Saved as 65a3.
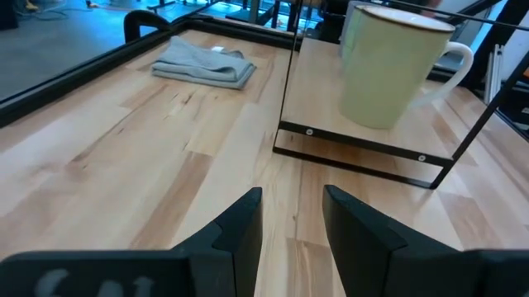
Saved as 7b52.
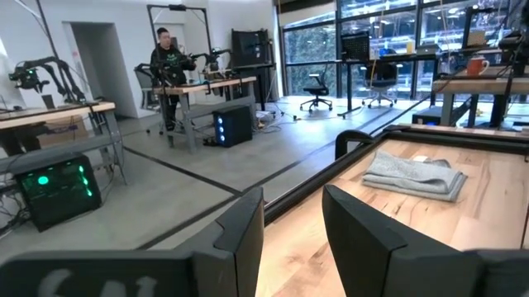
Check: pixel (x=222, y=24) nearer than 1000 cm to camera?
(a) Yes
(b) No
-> (a) Yes
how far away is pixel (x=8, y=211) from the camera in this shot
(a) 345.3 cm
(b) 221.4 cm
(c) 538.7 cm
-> (b) 221.4 cm
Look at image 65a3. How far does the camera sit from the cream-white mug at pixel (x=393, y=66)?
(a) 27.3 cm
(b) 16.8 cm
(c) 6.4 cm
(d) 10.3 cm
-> (a) 27.3 cm
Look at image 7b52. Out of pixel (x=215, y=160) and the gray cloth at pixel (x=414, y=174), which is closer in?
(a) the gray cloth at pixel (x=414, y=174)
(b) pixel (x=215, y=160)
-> (a) the gray cloth at pixel (x=414, y=174)
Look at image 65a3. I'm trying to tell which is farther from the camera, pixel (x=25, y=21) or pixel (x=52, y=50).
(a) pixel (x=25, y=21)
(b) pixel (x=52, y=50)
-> (a) pixel (x=25, y=21)
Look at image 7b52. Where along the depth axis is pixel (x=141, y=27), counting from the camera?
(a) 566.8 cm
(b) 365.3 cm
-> (a) 566.8 cm
